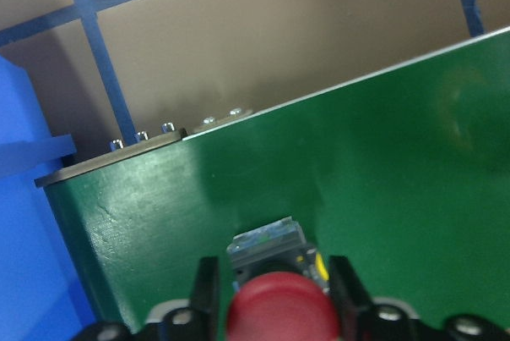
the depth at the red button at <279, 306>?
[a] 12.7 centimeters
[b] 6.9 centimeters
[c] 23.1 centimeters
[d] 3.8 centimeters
a

